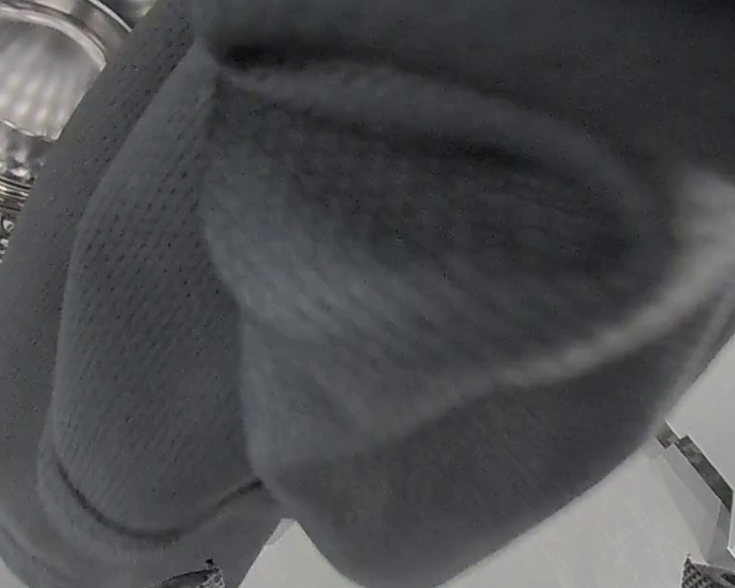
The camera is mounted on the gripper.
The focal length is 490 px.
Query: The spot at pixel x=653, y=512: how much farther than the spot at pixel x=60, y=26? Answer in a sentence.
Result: Relative to the spot at pixel x=60, y=26, the spot at pixel x=653, y=512 is further back by 40.3 inches.
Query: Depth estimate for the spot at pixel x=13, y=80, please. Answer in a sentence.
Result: From where the picture was taken, the spot at pixel x=13, y=80 is about 14.1 inches away.
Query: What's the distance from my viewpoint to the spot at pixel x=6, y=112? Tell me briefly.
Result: The spot at pixel x=6, y=112 sits 14.2 inches from the camera.
